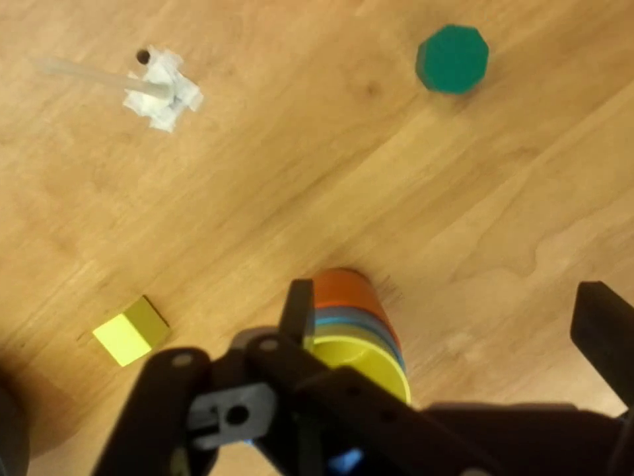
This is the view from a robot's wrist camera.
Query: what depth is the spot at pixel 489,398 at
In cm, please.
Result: approximately 39 centimeters
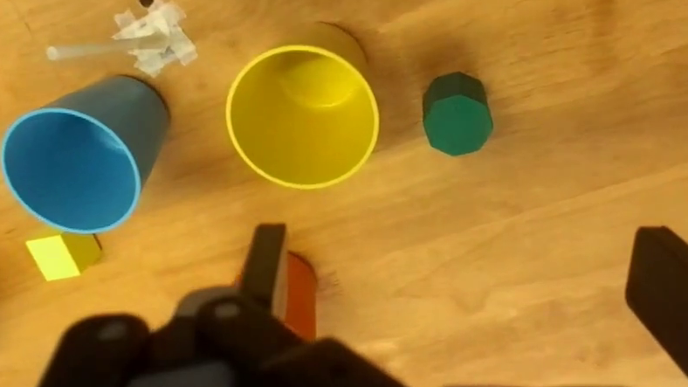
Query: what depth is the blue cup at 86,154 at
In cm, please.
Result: approximately 41 centimeters
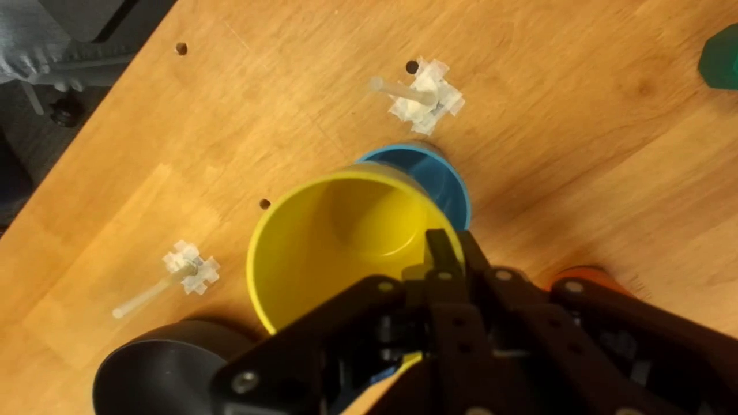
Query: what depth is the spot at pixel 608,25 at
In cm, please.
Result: approximately 27 centimeters
